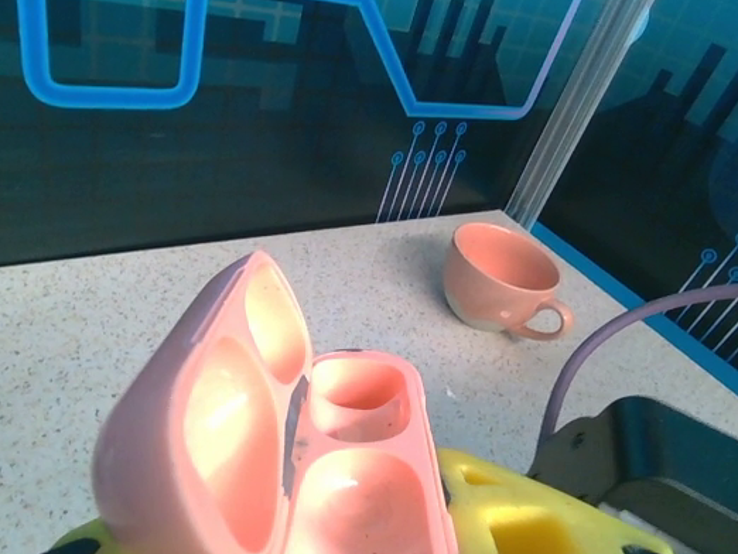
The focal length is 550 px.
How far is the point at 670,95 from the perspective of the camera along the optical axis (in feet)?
2.280

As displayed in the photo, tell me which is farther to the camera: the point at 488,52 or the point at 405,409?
the point at 488,52

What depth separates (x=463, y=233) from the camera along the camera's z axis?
58.2 cm

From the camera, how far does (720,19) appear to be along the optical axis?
643 millimetres

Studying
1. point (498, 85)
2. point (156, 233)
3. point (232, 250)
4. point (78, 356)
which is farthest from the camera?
point (498, 85)

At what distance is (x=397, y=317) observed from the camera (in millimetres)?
560

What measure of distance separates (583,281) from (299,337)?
705mm

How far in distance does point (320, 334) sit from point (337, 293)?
6.9cm

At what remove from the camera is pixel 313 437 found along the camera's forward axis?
79mm

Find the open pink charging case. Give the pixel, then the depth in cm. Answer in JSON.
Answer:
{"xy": [351, 508], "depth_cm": 7.0}

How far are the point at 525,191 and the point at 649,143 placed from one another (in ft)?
0.599

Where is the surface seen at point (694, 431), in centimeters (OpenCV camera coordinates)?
(10.0, 4.7, 17.0)

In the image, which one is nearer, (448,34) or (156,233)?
(156,233)

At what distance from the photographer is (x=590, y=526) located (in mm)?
66

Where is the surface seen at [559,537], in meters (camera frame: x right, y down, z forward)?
(0.023, 0.032, 0.067)

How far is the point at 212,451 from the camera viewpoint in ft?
0.200

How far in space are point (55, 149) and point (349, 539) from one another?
462 mm

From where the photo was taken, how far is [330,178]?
0.623 m
